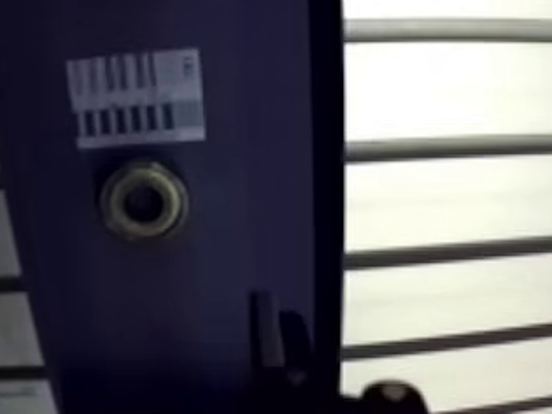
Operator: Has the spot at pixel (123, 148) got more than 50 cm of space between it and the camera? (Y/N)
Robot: N
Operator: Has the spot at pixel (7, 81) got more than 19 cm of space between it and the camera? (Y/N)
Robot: Y
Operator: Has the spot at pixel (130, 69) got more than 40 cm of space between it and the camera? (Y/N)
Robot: N
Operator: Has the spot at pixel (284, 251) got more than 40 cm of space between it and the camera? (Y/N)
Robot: N
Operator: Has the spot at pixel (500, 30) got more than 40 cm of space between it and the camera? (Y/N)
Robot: N
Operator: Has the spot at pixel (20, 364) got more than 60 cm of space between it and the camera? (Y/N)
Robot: N
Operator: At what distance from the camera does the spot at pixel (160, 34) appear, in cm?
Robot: Looks like 24 cm.
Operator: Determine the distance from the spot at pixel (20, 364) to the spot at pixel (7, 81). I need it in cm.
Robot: Somewhere around 14 cm.
